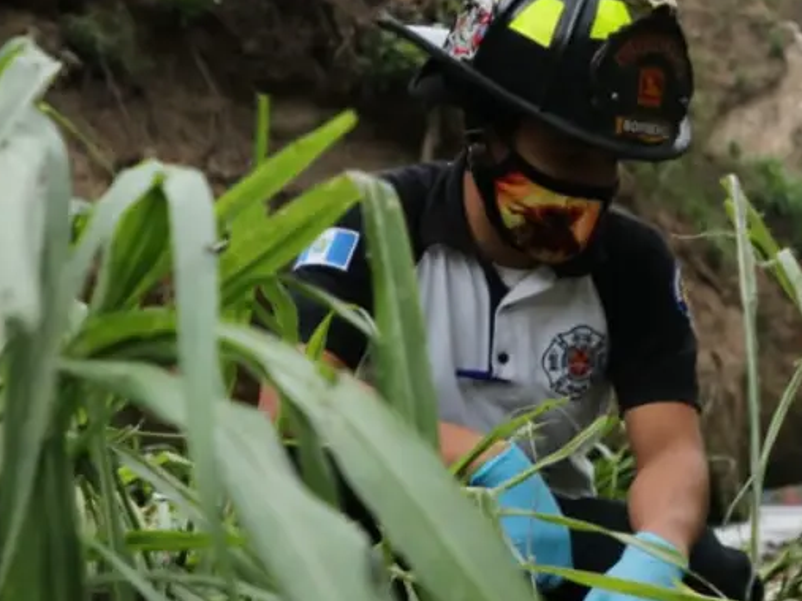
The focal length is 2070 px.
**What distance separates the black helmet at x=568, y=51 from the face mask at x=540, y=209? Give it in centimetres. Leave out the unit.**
19.3

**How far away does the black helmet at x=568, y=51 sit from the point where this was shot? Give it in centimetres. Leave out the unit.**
236.4

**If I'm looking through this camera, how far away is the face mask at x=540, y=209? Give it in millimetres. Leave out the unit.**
2428

